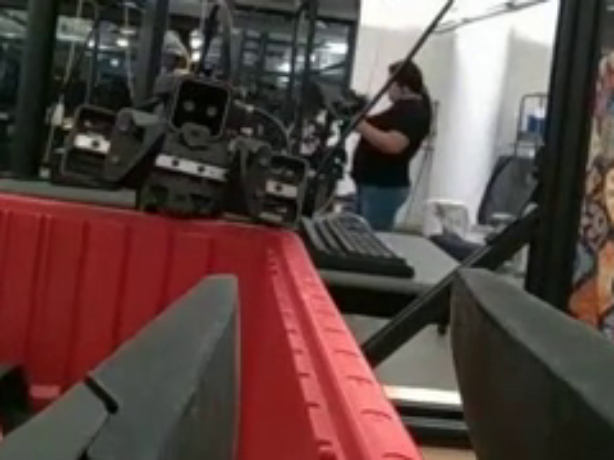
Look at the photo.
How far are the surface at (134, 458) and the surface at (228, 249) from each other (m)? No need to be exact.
Best guess: 0.55m.

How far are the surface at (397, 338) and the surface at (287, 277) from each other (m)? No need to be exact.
Best guess: 0.36m.

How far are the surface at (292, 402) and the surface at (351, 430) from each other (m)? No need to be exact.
Best guess: 0.07m.

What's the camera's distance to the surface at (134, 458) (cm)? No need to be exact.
About 6cm.

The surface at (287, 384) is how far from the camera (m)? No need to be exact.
Roughly 0.35m.

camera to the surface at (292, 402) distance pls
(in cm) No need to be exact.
It's about 33cm away.

